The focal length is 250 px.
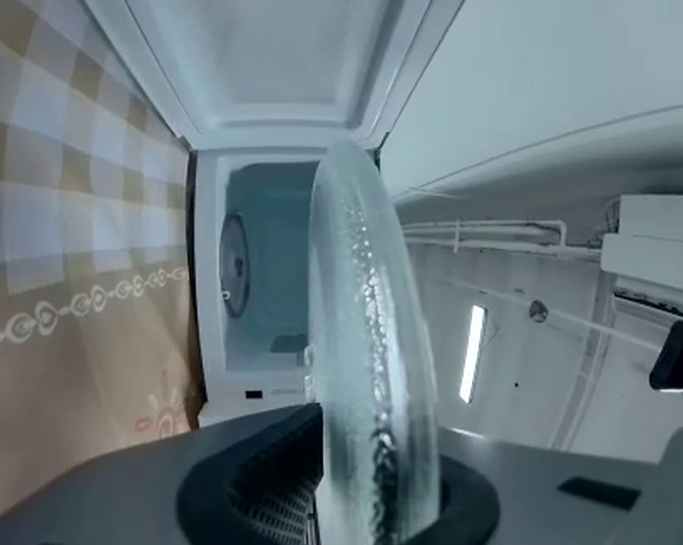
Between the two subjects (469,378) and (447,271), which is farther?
(447,271)

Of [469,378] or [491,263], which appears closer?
[469,378]

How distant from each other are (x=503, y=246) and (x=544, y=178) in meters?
0.750

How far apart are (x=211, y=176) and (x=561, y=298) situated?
3109 millimetres

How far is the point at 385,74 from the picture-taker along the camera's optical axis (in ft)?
0.598

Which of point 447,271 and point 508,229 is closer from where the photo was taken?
point 508,229

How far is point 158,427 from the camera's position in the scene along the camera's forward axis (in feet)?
0.613

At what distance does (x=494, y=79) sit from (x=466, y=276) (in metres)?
3.429

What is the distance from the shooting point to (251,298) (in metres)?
0.500

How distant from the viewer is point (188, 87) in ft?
0.574

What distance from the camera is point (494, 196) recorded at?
237.3cm

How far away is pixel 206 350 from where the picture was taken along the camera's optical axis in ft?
0.933

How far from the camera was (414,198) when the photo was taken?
9.945ft

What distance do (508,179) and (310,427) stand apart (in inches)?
91.18

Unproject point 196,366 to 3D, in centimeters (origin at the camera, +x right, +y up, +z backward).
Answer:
(-19.5, -12.6, -29.7)

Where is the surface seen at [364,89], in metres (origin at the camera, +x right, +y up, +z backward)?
(0.021, 0.168, -0.205)

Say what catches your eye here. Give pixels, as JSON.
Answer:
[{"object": "glass plate", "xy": [367, 366]}]

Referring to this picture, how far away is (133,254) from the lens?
7.16 inches
